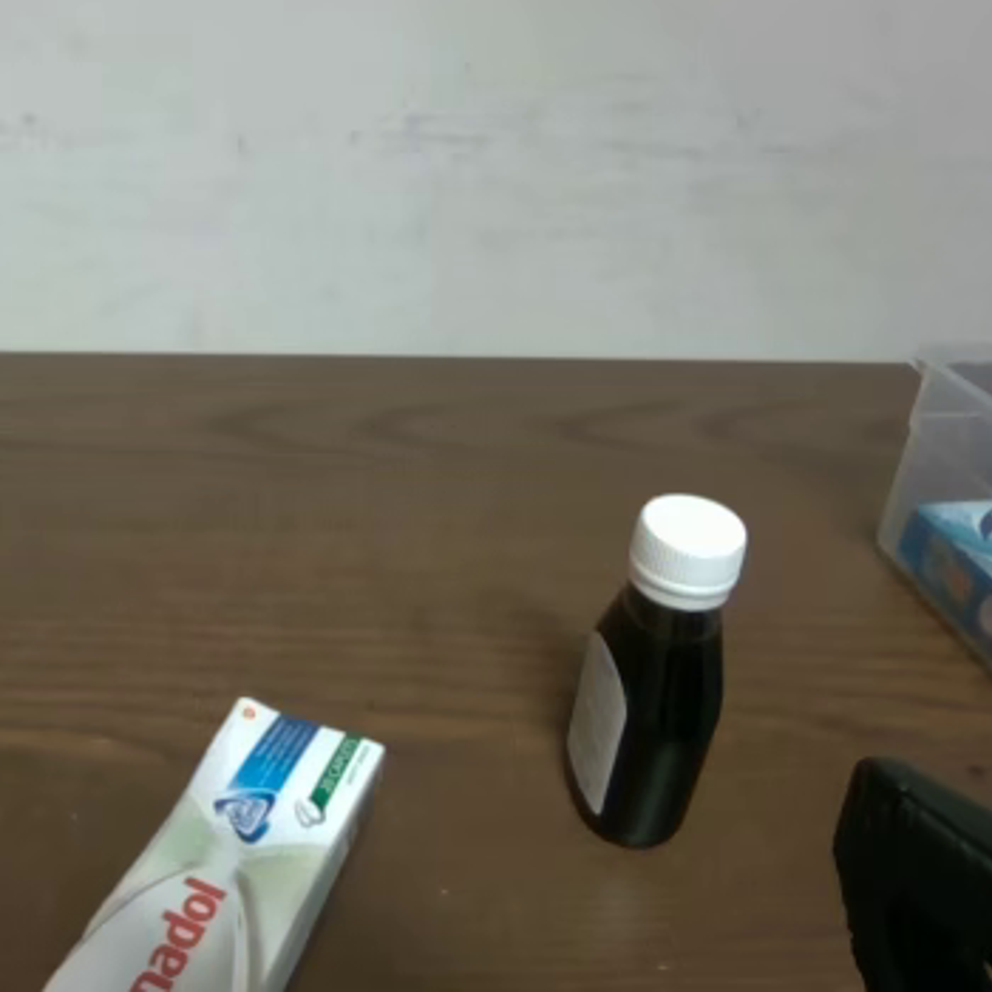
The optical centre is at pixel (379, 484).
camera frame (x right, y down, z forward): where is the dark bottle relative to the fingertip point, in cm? 7.7, 2.7, 17.0
